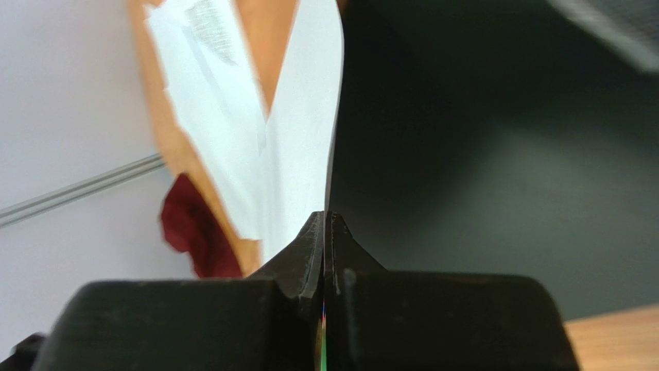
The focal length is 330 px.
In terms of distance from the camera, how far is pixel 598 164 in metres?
0.14

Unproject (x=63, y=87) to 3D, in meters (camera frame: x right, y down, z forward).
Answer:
(-0.487, -0.180, 0.610)

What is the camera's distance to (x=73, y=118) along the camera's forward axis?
674 mm

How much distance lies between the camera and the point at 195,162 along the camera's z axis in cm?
65.6

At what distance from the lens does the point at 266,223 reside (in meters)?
0.48

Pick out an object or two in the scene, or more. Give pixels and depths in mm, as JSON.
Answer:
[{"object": "folder", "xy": [495, 154], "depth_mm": 169}, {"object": "sheet", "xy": [304, 131], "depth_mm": 301}]

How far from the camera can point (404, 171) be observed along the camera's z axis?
224 mm

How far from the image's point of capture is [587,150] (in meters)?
0.14

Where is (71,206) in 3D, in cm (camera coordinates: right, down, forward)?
(-61.1, 5.3, 79.1)

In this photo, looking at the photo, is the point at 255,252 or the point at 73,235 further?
the point at 73,235

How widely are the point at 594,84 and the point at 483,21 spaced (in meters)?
0.05

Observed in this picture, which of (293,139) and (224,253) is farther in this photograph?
(224,253)

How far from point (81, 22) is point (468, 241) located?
2.194ft

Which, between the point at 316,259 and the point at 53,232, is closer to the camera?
the point at 316,259

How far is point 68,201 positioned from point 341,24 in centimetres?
86.5

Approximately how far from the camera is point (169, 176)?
0.91m

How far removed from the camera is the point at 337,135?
26.4 centimetres

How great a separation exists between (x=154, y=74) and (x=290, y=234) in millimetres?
438
